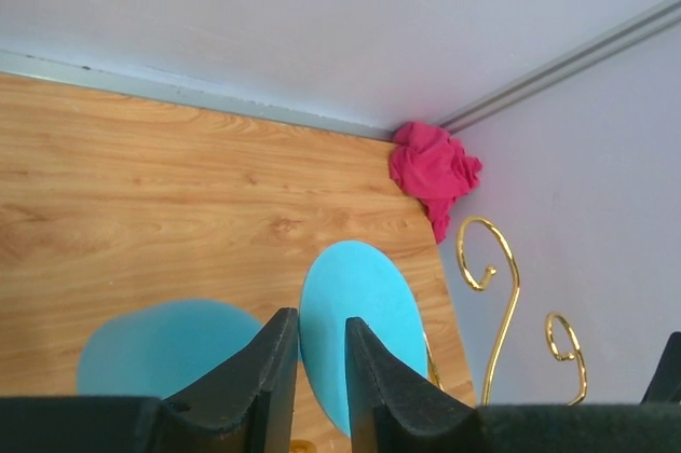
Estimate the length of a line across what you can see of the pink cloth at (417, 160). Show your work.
True size ≈ 15.8 cm
Edge pixels: (394, 137), (456, 199)
Size in pixels = √((456 - 394)² + (199 - 137)²) = 88 px
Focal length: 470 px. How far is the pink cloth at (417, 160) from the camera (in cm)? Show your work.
Depth = focal length × true size / size in pixels = 470 × 15.8 / 88 = 84.4 cm
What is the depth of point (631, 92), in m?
0.68
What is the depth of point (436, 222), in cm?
85.9
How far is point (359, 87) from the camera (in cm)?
68.5
